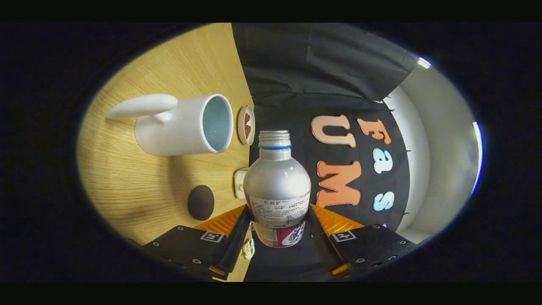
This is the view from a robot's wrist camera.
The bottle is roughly 6 cm across.
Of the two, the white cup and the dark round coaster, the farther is the dark round coaster.
